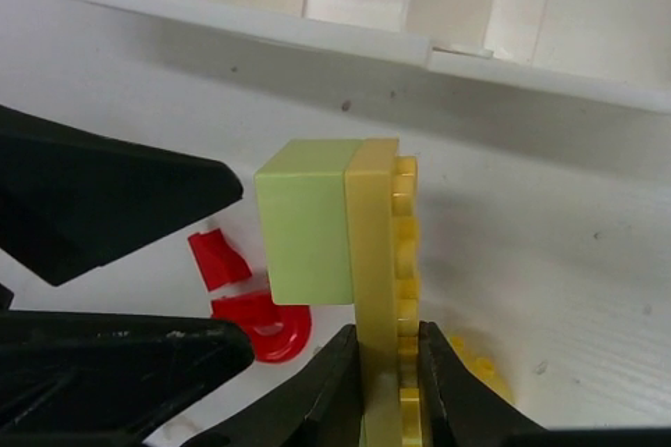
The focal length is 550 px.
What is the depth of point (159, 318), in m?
0.118
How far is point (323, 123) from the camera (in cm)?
25.7
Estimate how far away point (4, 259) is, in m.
0.411
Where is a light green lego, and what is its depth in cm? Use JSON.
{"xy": [301, 188], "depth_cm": 11.4}
